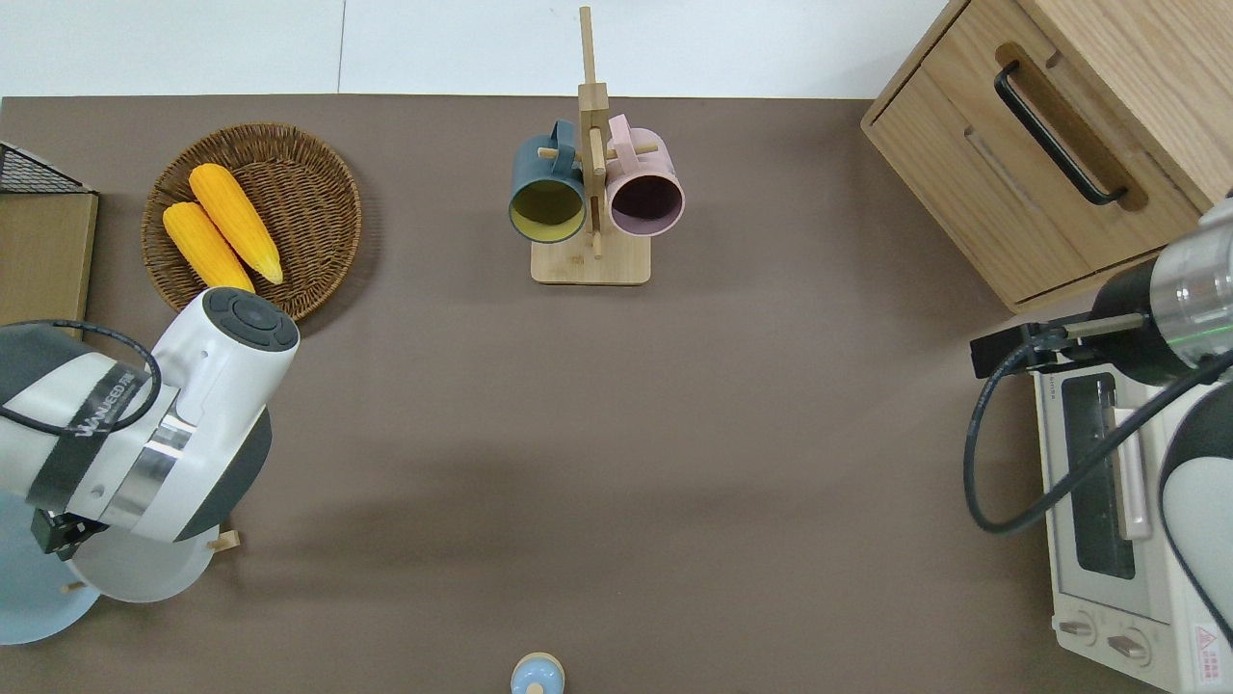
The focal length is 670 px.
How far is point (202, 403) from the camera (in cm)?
44.2
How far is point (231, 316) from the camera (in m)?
0.468
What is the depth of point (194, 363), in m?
0.454
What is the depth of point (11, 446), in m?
0.380
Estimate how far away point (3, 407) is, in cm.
37.7
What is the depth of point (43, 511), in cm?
54.6
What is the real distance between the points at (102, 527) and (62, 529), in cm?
3.6
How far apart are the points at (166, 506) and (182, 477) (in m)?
0.020
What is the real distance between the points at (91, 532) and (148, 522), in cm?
23.8
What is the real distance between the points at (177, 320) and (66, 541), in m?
0.283
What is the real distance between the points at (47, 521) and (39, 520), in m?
0.015
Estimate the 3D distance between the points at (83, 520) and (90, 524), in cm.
0.6
